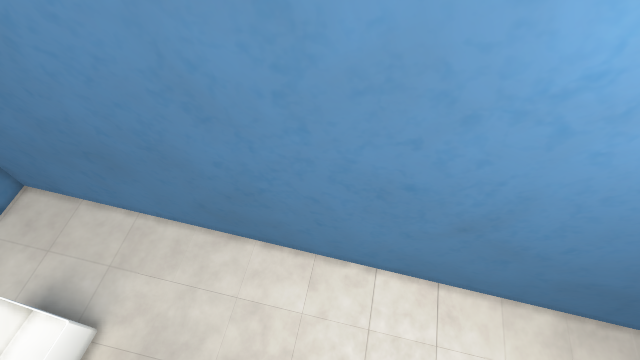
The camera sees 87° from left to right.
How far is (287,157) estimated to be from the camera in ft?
3.312

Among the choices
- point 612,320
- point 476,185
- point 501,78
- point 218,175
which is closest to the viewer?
point 501,78

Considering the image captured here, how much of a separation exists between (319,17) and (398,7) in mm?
140

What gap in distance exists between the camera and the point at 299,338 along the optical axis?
1.448 meters

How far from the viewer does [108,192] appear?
1.554 metres

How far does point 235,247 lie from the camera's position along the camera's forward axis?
1.636m

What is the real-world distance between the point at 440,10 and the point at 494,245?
2.986 feet

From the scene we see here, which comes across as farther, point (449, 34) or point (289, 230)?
point (289, 230)

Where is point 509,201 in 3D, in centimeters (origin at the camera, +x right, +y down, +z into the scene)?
(53.4, 6.1, 95.6)

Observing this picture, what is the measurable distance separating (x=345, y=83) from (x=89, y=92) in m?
0.736

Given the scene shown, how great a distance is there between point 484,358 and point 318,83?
1.408 meters

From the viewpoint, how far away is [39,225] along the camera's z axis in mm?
1621

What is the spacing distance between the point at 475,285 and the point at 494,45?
1.259 meters

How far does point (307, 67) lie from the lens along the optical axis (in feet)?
2.345

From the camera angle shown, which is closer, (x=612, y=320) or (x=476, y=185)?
(x=476, y=185)

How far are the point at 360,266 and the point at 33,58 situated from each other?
1.408 m

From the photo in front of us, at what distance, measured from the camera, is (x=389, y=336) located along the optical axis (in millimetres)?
1479

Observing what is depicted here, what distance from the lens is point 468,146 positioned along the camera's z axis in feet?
2.653

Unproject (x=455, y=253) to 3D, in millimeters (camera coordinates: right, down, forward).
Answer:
(523, 284, 1310)

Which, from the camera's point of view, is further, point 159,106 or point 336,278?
point 336,278

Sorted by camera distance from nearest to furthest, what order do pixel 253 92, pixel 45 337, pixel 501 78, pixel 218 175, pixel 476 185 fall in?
pixel 501 78 → pixel 253 92 → pixel 476 185 → pixel 218 175 → pixel 45 337

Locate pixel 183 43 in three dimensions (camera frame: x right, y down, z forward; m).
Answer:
(-0.295, -0.295, 0.732)

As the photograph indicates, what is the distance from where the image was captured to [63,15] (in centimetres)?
73.9
